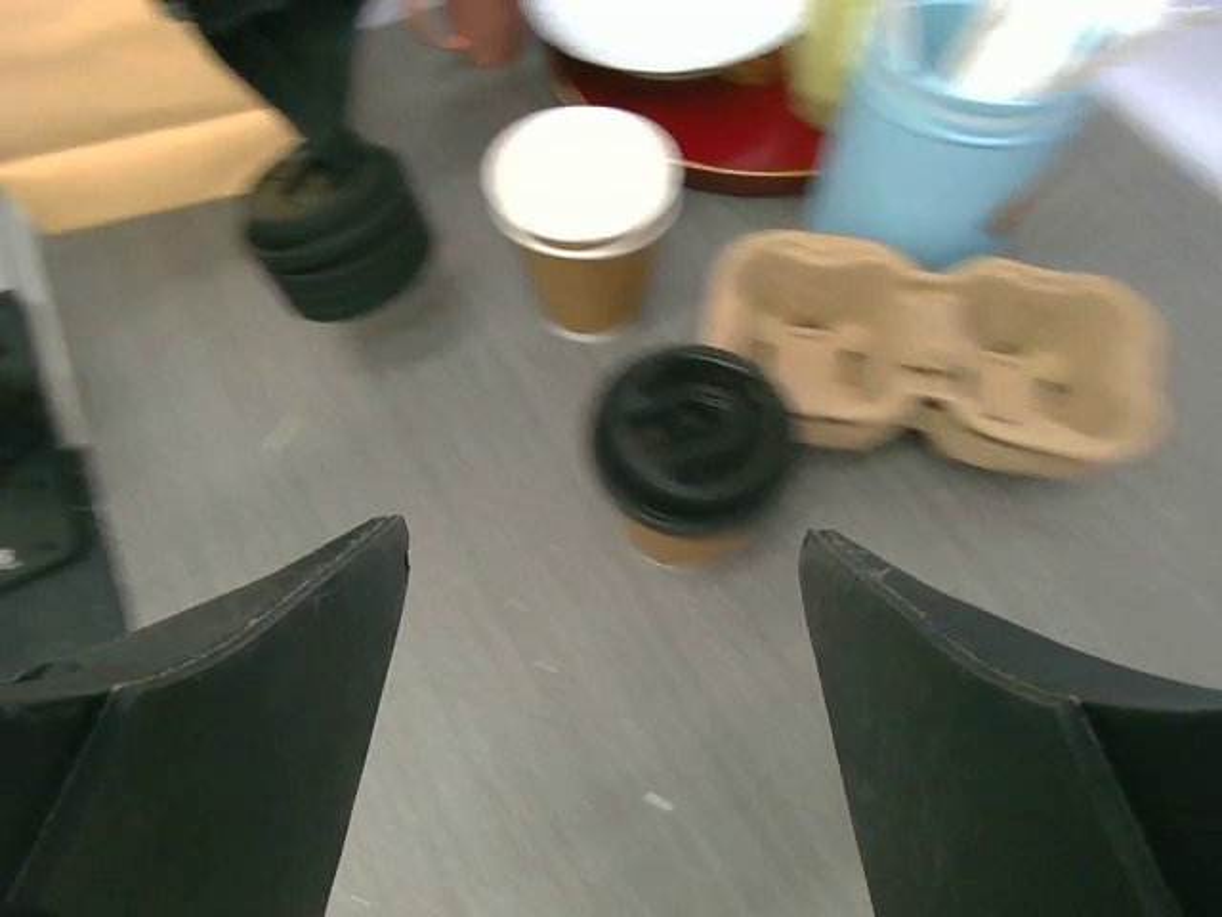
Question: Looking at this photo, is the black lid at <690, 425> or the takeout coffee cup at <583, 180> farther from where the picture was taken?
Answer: Depth comparison of the black lid at <690, 425> and the takeout coffee cup at <583, 180>: the farther is the takeout coffee cup.

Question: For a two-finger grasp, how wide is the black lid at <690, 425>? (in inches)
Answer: The black lid at <690, 425> is approximately 3.0 in in width.

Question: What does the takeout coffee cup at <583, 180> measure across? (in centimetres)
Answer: The takeout coffee cup at <583, 180> is roughly 8.8 cm across.

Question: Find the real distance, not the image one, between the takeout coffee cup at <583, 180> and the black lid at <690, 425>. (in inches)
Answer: The estimated distance from the black lid at <690, 425> to the takeout coffee cup at <583, 180> is 5.5 in.

